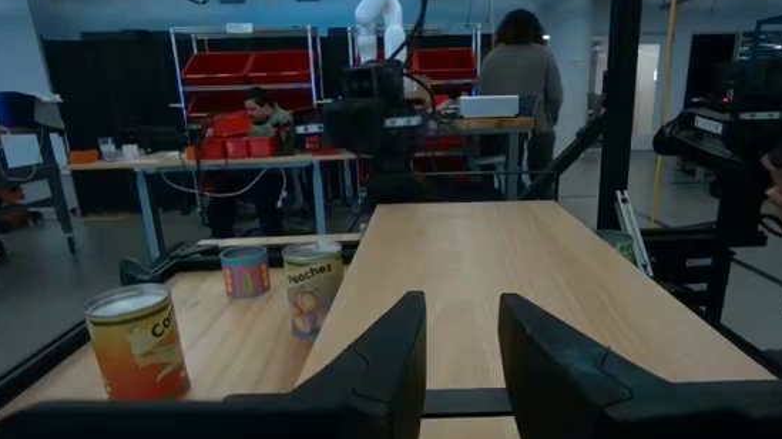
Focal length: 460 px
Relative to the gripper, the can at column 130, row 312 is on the left.
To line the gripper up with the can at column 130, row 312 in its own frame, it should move 26.3 centimetres to the left and 13.5 centimetres down.
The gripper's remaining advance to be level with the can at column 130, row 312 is 24.4 centimetres.
